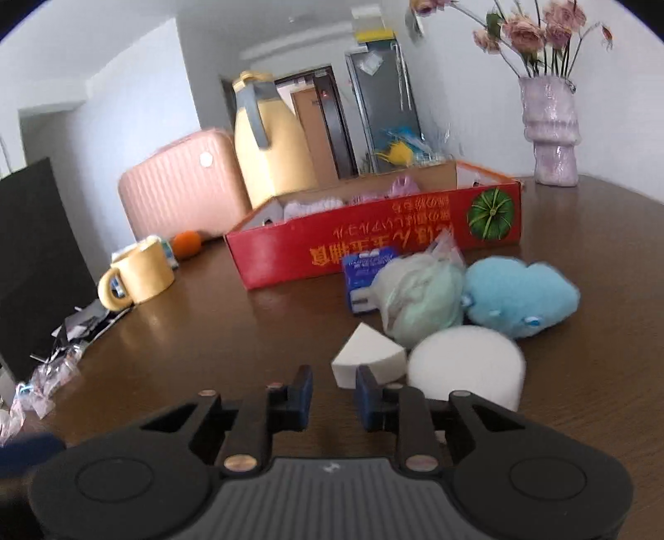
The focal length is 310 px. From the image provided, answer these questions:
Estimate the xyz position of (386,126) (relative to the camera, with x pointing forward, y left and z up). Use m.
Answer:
(2.704, -0.537, 1.691)

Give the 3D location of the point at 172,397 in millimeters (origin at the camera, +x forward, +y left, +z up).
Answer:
(213, 128, -80)

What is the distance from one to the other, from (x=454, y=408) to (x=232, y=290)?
33.0 cm

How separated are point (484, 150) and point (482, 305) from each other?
61.25 inches

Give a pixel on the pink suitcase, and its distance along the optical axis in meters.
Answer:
(183, 187), 0.571 meters

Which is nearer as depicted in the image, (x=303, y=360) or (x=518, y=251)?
(x=303, y=360)

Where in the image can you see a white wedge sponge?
[365,357]

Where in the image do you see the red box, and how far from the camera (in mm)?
(372, 242), 312 mm

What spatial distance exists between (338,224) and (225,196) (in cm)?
38.4

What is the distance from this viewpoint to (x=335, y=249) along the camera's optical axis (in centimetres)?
31.8

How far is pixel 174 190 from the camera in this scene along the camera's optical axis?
1.877ft

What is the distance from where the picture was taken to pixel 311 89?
162.76 inches

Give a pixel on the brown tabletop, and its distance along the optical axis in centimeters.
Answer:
(208, 332), 29.1 centimeters

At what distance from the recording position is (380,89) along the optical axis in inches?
98.78

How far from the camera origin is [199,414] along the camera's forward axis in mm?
77

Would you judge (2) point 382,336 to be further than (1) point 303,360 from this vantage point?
No

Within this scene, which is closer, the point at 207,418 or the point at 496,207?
the point at 207,418

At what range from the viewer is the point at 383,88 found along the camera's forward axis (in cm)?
249.7

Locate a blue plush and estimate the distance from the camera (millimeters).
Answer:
(519, 297), 171 millimeters

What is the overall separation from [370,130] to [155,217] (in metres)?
2.72

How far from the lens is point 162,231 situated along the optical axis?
61.7cm

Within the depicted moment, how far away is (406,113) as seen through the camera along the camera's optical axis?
2605mm

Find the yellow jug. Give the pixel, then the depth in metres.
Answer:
[270, 146], 0.490 metres
